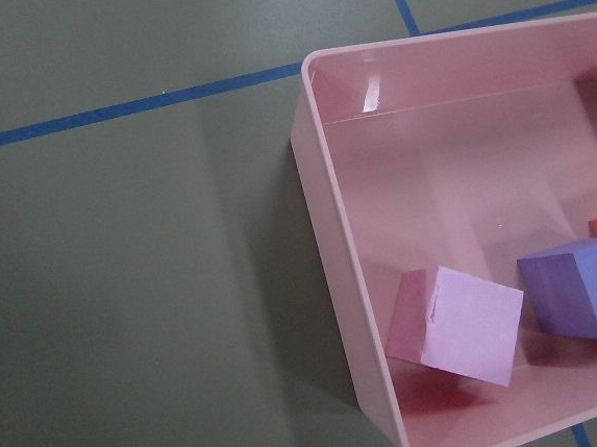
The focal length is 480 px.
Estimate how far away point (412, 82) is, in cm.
36.0
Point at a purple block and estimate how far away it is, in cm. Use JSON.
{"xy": [573, 279], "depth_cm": 34.3}
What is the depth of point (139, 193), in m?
0.356
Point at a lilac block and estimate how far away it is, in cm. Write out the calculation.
Pixel: (455, 319)
Edges: (395, 306), (515, 337)
Apparent size = √((515 - 395)² + (337 - 306)²) = 124 px
True size ≈ 8.3 cm
Depth = focal length × true size / apparent size = 480 × 8.3 / 124 = 32.1 cm
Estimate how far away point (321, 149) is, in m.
0.284
